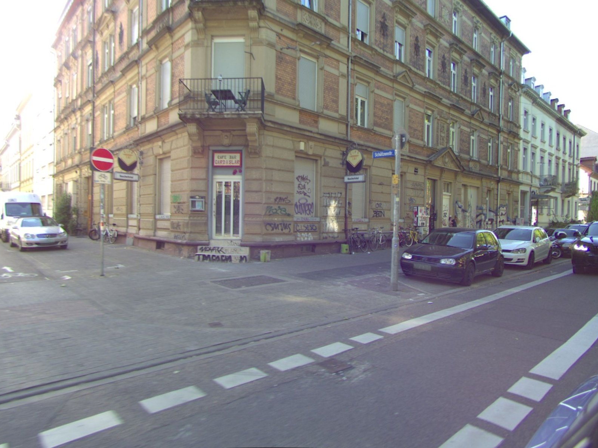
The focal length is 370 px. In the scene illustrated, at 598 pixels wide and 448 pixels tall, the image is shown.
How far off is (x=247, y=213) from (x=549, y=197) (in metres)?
37.7

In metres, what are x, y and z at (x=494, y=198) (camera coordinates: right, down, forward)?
(14.48, -1.87, 28.71)

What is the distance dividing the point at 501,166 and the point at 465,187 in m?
5.64

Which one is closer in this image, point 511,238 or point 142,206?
point 511,238

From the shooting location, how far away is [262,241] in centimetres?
1267

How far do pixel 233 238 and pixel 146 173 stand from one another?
212 inches

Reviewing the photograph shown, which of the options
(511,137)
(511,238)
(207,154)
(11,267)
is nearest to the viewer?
(11,267)

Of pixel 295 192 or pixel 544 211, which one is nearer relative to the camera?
pixel 295 192

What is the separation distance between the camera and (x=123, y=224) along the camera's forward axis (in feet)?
58.7

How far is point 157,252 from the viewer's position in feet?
46.4

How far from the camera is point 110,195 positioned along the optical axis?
19892mm

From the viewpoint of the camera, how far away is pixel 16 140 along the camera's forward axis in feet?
157

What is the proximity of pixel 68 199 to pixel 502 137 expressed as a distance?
32358 millimetres

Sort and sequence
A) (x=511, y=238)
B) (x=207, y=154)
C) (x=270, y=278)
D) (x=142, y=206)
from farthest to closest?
(x=142, y=206)
(x=511, y=238)
(x=207, y=154)
(x=270, y=278)

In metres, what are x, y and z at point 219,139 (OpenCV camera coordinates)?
(-2.79, -2.84, 12.71)

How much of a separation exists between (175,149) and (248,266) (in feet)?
17.6

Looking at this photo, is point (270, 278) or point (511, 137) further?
point (511, 137)

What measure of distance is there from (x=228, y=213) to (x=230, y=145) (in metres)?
2.32

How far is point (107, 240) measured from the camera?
1950 centimetres

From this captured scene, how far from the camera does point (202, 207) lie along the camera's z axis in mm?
12703

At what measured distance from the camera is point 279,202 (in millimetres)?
13328

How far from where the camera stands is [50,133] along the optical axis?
31805 mm

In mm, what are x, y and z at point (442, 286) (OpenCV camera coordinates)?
(3444, 1457, 9224)
